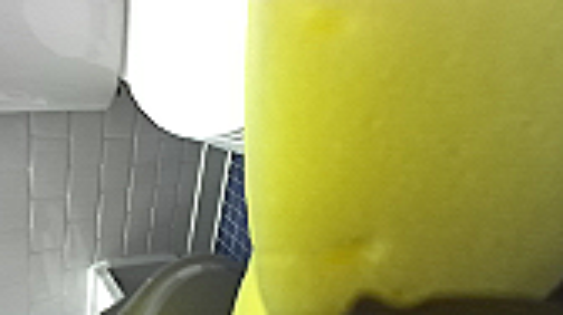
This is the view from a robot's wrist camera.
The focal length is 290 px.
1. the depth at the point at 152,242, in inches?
Depth: 37.9 inches.
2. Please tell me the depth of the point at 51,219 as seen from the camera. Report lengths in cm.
Roughly 75.7 centimetres from the viewpoint.
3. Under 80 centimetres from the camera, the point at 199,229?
No
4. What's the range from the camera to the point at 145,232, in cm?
Looks like 93.5 centimetres.
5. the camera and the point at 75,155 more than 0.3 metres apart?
Yes
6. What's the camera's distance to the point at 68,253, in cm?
The depth is 80.8 centimetres.
